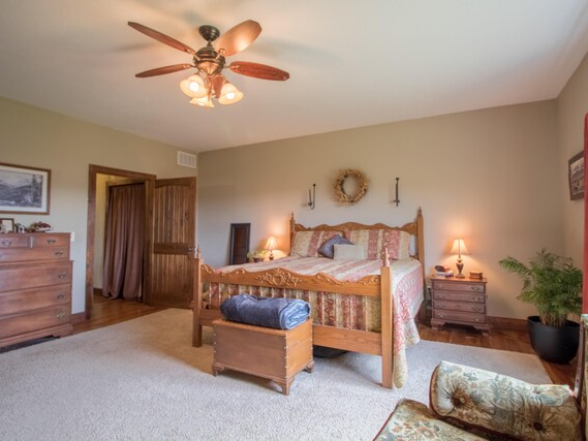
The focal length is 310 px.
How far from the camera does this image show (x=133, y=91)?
3.35 metres

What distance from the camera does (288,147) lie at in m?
5.23

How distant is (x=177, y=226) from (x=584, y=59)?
5094 millimetres

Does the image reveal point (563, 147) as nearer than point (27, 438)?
No

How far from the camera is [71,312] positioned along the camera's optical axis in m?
3.92

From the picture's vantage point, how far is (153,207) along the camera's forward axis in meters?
5.12

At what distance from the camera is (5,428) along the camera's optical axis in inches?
73.7

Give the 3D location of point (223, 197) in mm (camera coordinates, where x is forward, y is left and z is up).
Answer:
(5754, 1293, 416)

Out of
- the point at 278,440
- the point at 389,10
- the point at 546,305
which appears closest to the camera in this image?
the point at 278,440

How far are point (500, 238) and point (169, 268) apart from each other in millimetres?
4624

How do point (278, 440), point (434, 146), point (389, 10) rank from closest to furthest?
point (278, 440), point (389, 10), point (434, 146)

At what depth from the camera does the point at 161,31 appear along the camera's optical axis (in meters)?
2.36

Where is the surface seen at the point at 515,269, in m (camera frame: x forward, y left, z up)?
(3.23, -2.25, -0.50)

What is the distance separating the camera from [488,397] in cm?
119

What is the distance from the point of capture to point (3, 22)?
2204 millimetres

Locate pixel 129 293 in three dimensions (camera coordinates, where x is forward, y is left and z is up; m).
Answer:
(5.47, 2.88, -1.28)

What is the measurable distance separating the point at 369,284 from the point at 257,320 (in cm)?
90

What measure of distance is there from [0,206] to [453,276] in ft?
17.2

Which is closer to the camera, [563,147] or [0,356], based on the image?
[0,356]

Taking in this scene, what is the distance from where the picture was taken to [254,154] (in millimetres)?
5520

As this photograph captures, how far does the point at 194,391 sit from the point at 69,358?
1.45 meters

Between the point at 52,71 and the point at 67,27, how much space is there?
2.89 feet
